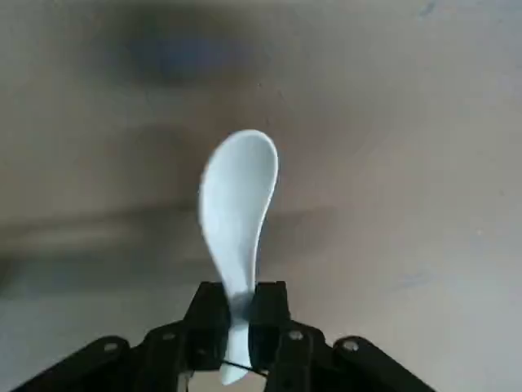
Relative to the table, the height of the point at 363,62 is 0.0 centimeters.
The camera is 14.5 centimeters above the table.
